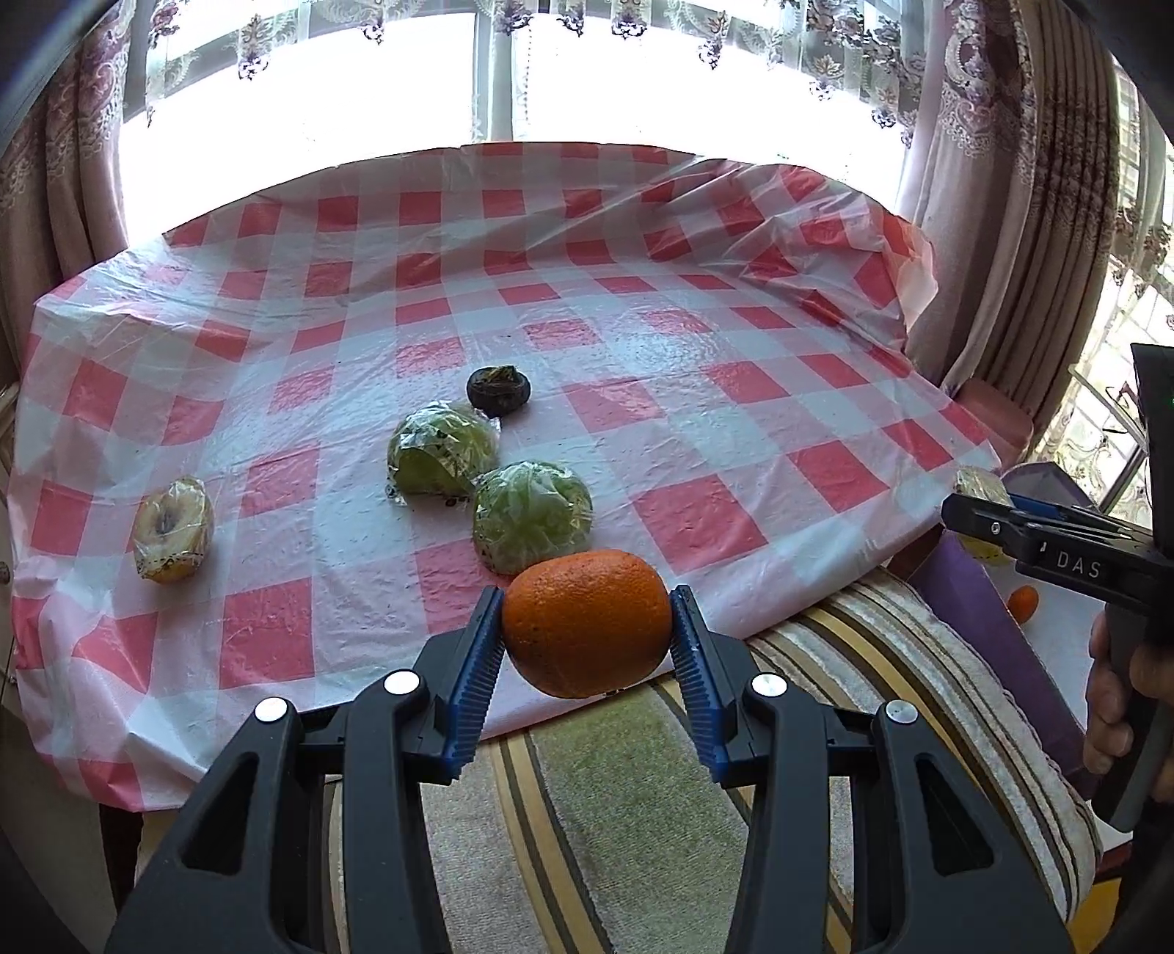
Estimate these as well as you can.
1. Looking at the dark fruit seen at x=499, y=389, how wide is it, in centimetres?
About 4.1 centimeters, judging by the image.
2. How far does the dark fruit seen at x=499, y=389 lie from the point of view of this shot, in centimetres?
I'd estimate 27.9 centimeters.
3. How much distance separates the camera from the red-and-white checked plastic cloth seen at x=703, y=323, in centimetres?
It's about 41.8 centimeters away.
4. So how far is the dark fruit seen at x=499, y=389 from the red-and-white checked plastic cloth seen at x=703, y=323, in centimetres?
Approximately 24.1 centimeters.
